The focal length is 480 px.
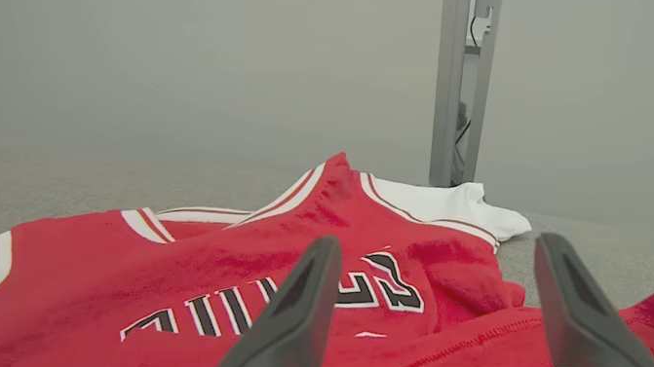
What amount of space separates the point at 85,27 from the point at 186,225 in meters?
0.547

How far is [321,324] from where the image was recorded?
0.292 feet

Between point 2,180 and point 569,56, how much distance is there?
0.606 meters

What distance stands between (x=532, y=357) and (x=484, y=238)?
12.6 centimetres

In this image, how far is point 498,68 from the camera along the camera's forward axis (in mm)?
619

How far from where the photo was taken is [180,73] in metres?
0.757

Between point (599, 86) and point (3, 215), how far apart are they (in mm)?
628

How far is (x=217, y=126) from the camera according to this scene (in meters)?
0.776

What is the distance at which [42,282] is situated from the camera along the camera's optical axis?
272mm

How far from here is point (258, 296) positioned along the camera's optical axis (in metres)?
0.257

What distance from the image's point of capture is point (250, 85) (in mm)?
730

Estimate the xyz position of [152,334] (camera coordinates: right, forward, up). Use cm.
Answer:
(-7.3, 21.9, -6.4)

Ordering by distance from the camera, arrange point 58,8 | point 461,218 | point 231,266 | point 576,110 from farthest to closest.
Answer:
point 58,8 > point 576,110 > point 461,218 > point 231,266

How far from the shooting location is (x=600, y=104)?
587mm

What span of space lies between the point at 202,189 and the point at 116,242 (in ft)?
0.389

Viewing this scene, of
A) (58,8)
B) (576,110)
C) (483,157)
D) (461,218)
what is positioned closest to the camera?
(461,218)

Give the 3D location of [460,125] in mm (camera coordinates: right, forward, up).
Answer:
(190, 675, 86)

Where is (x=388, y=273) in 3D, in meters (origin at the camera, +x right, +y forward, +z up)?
(0.034, 0.266, -0.050)

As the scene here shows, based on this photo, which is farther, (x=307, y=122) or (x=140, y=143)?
(x=140, y=143)

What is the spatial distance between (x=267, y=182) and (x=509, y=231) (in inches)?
8.66

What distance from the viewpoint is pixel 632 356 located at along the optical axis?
0.204ft

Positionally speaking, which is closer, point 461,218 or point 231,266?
point 231,266
